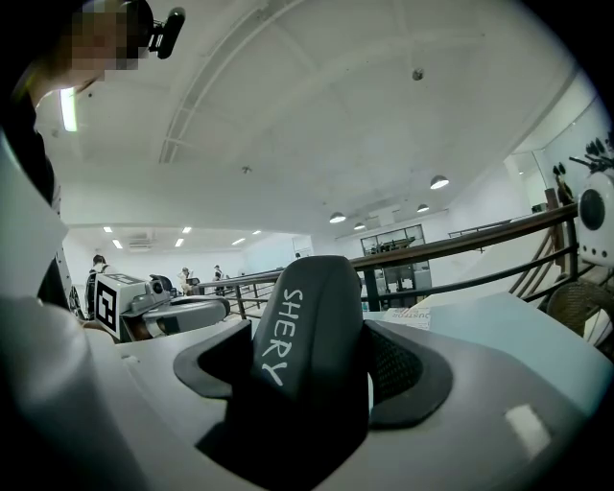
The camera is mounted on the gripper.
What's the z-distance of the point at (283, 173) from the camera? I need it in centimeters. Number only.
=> 374.5
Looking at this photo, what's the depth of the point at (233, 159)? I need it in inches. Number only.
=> 110.7
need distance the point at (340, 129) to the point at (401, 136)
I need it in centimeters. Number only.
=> 170.7
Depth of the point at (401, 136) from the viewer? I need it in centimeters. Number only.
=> 274.9
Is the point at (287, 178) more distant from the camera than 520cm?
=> no
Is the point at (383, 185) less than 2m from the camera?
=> no
